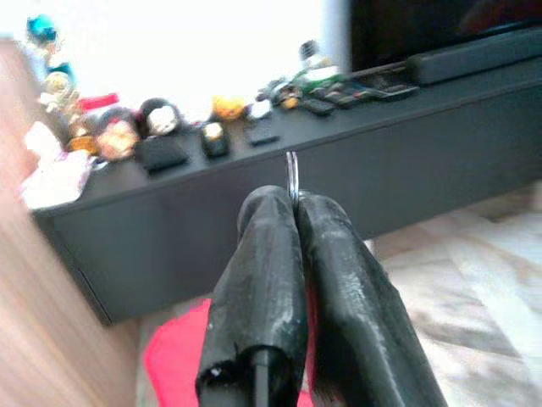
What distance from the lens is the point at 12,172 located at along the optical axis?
68.5 centimetres

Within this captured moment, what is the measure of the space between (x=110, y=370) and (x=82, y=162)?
1.623ft

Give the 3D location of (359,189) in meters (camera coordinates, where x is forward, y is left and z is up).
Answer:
(0.877, -0.235, 0.026)

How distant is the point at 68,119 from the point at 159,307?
0.55 meters

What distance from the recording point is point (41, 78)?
937 mm

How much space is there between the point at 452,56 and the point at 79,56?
1037 mm

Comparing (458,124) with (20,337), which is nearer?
(20,337)

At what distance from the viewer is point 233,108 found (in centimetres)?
99.5

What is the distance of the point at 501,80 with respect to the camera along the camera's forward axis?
90.5 centimetres

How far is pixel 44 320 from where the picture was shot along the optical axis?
628 millimetres

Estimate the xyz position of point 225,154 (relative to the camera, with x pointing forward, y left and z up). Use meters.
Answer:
(0.797, 0.099, 0.105)

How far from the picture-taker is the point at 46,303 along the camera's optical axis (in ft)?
2.12

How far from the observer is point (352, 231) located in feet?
0.24

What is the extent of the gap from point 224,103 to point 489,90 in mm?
701

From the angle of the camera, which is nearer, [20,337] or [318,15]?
[20,337]

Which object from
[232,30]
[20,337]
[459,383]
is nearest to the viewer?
[20,337]

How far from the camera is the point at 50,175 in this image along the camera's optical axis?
685 millimetres
